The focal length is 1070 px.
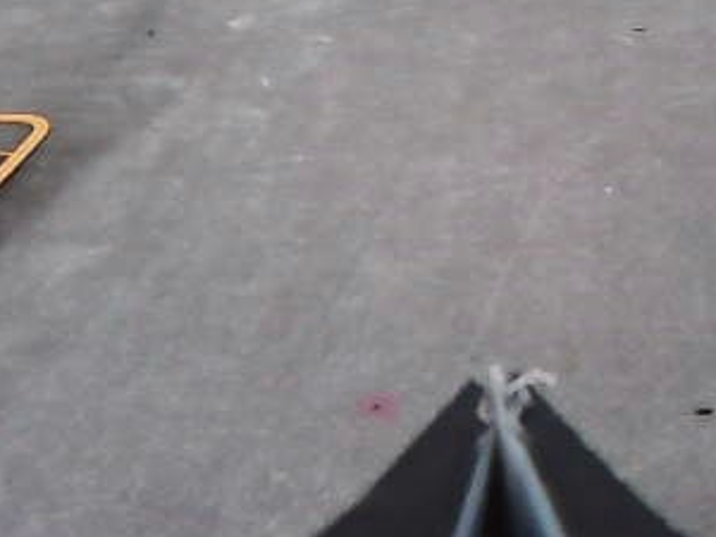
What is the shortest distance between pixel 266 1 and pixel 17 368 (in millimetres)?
257

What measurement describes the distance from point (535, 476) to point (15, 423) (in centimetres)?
23.3

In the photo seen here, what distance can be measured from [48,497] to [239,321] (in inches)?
2.93

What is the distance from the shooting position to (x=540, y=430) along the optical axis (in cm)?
11.2

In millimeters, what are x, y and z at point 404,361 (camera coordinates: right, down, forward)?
(13, 27, 312)

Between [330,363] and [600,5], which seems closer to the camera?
[330,363]

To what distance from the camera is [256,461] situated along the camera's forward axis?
288 millimetres

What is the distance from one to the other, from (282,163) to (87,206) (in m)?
0.068

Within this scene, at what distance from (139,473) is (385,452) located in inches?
2.44

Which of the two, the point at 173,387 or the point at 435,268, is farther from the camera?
the point at 435,268

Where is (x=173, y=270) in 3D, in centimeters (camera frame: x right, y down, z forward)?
(-5.8, 0.0, 35.6)

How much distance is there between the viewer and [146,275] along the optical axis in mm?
355

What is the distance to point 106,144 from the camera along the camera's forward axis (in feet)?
1.389

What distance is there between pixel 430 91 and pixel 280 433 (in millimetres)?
190

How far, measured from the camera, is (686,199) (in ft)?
1.190

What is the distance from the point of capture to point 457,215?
0.367m

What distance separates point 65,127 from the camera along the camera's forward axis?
43.6 centimetres

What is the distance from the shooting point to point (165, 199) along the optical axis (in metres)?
0.390

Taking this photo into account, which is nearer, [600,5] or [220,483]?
[220,483]

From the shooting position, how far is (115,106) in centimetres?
44.8

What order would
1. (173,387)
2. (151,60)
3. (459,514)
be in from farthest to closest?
1. (151,60)
2. (173,387)
3. (459,514)

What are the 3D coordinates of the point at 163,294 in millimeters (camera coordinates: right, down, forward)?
(-59, 8, 346)

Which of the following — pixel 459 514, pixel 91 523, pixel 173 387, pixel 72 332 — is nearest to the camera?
pixel 459 514
